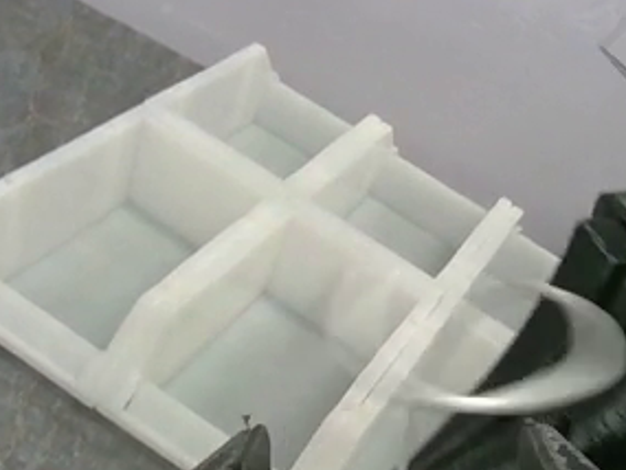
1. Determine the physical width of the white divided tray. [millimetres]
About 254 mm.
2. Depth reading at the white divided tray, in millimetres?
513 mm, roughly.
